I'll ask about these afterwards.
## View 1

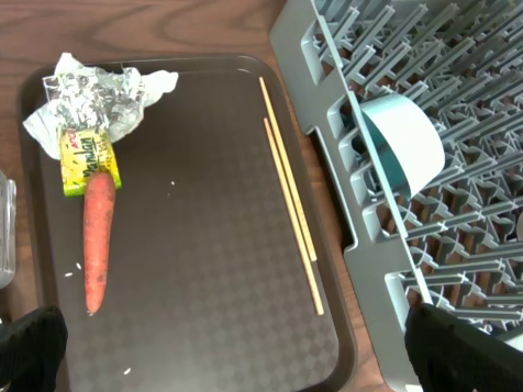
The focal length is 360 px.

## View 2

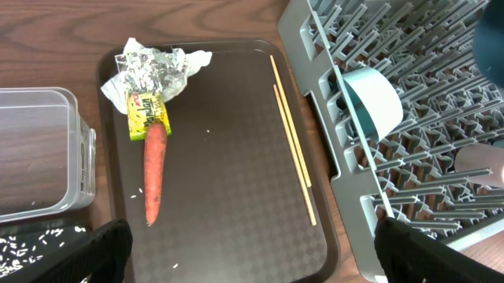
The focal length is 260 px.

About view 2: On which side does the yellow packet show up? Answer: left
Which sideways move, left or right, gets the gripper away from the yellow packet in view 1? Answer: right
